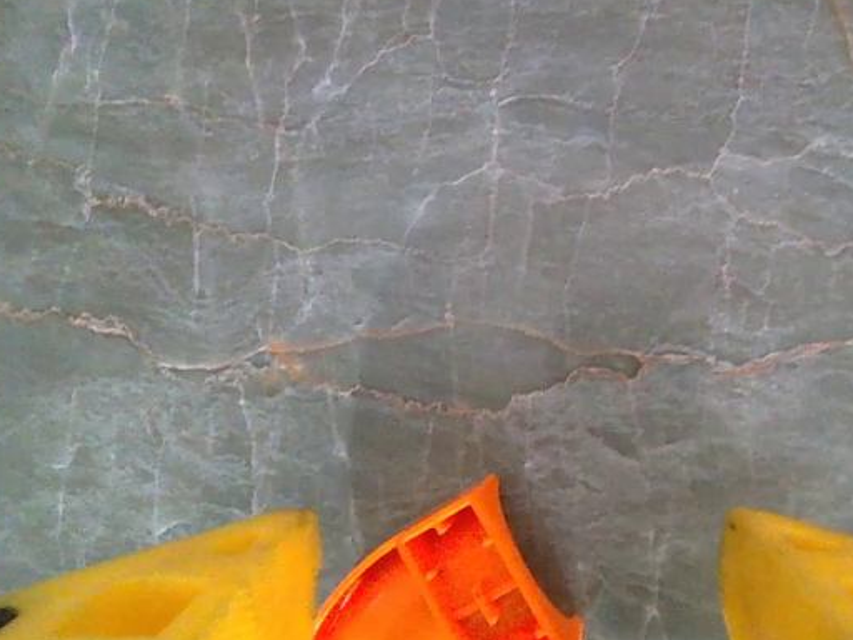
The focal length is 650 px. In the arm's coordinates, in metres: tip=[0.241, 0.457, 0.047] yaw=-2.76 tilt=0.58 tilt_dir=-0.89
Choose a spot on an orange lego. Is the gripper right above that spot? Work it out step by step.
Orange lego: pixel (442, 617)
Going straight down, the gripper lands at: (547, 501)
Offset right in the image ≈ -0.015 m
Offset up in the image ≈ -0.015 m
Image right, in the arm's axes = (cos(yaw), sin(yaw)) = (cos(-2.76), sin(-2.76)) = (-0.928, -0.372)
Image up, in the arm's axes = (-sin(yaw), cos(yaw)) = (0.372, -0.928)
Move = offset right · image right + offset up · image up = -0.015 · (-0.928, -0.372) + (-0.015) · (0.372, -0.928) = (0.008, 0.019) m
New position = tip + move = (0.241, 0.457) + (0.008, 0.019) = (0.249, 0.476) m
Distance to move = √(0.008² + 0.019²) = 0.021 m
Lined up (within 0.02 m)? 0.021 ≥ 0.02, so no
